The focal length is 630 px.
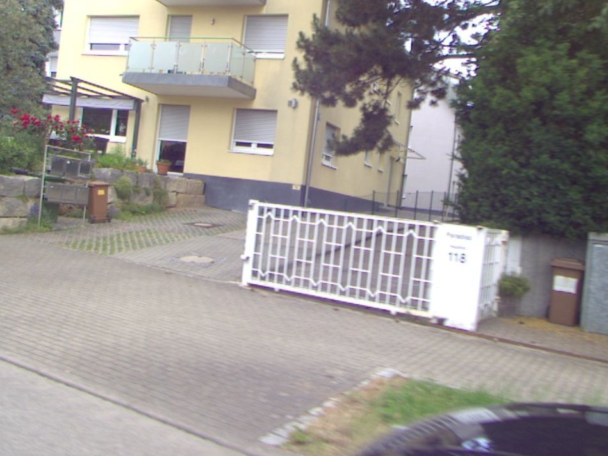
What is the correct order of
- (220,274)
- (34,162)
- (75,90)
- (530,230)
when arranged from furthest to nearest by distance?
1. (75,90)
2. (34,162)
3. (220,274)
4. (530,230)

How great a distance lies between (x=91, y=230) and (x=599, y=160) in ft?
33.6

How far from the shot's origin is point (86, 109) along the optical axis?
20.4 meters

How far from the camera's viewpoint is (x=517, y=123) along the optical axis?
29.4 feet

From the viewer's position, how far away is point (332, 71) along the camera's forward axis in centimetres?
1326

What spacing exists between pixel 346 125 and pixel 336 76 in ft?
31.0

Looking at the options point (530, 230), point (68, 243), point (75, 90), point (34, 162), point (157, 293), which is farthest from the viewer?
point (75, 90)

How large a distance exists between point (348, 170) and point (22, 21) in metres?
13.1

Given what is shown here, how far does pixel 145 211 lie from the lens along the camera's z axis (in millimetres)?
16341

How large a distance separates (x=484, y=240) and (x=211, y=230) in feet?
26.9

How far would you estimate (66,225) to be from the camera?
46.1ft

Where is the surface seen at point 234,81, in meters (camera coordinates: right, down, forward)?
(-1.95, -3.92, 17.35)

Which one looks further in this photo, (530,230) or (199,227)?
(199,227)

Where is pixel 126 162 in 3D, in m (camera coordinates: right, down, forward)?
(-4.71, -1.67, 16.56)

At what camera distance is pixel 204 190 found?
19267mm

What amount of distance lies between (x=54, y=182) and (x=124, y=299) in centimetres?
678

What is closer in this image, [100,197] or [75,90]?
[100,197]

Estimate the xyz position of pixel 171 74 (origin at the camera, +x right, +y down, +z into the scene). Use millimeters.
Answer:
(-4339, -4803, 20331)

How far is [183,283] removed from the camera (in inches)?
376

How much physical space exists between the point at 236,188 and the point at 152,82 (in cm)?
383

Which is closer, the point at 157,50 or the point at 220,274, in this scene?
the point at 220,274

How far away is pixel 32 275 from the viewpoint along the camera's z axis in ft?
28.9

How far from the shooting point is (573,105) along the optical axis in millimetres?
8421
